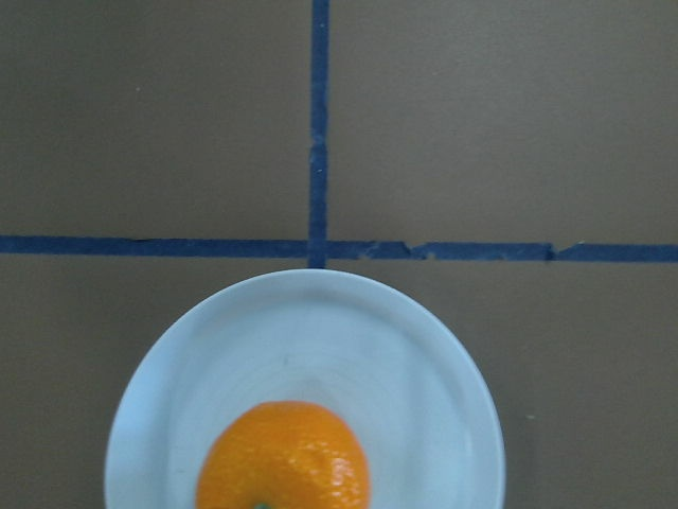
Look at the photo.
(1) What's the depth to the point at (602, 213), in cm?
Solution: about 26.9 centimeters
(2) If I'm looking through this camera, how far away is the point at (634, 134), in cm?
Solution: about 27.5 centimeters
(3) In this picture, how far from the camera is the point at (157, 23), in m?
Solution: about 0.284 meters
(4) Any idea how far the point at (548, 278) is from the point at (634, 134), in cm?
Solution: about 9.7 centimeters
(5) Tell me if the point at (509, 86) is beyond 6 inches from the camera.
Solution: yes
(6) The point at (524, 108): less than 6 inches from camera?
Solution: no
